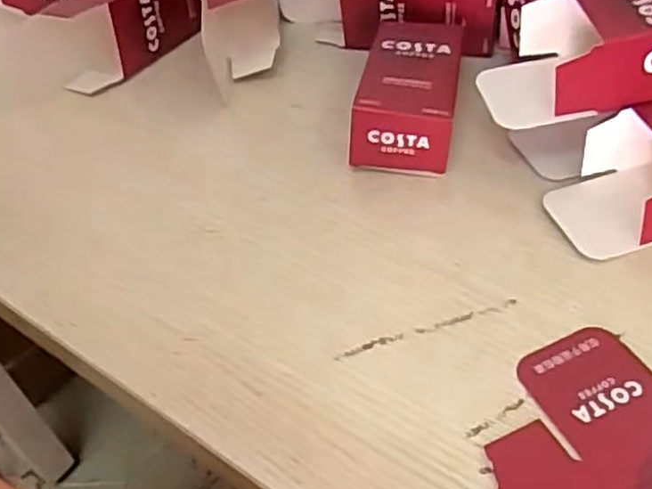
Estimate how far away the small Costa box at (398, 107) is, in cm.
44.0
